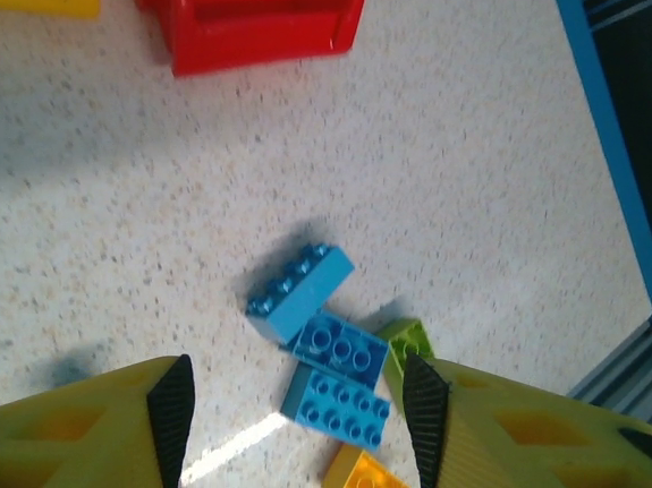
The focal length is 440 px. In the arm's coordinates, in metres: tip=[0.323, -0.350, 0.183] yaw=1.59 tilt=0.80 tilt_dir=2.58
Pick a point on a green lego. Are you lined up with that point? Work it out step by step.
Green lego: pixel (403, 334)
Where the gripper would land, going straight down: (148, 327)
Offset right in the picture ≈ 0.163 m
Offset up in the picture ≈ -0.008 m
Picture right, in the arm's axes = (cos(yaw), sin(yaw)) = (cos(1.59), sin(1.59)) = (-0.019, 1.000)
Picture up, in the arm's axes = (-sin(yaw), cos(yaw)) = (-1.000, -0.019)
Move = offset right × picture right + offset up × picture up = 0.163 × (-0.019, 1.000) + (-0.008) × (-1.000, -0.019) = (0.005, 0.163) m
Target = tip + move = (0.323, -0.350) + (0.005, 0.163) = (0.328, -0.187) m
Length of the move = √(0.005² + 0.163²) = 0.163 m
Lined up (within 0.02 m)? 0.163 ≥ 0.02, so no
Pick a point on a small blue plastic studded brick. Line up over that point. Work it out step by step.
Small blue plastic studded brick: pixel (295, 297)
Where the gripper would land, going straight down: (148, 327)
Offset right in the picture ≈ 0.072 m
Offset up in the picture ≈ 0.017 m
Picture right, in the arm's axes = (cos(yaw), sin(yaw)) = (cos(1.59), sin(1.59)) = (-0.019, 1.000)
Picture up, in the arm's axes = (-sin(yaw), cos(yaw)) = (-1.000, -0.019)
Move = offset right × picture right + offset up × picture up = 0.072 × (-0.019, 1.000) + 0.017 × (-1.000, -0.019) = (-0.018, 0.072) m
Target = tip + move = (0.323, -0.350) + (-0.018, 0.072) = (0.305, -0.278) m
Length of the move = √((-0.018)² + 0.072²) = 0.074 m
Already lined up (within 0.02 m)? 0.074 ≥ 0.02, so no
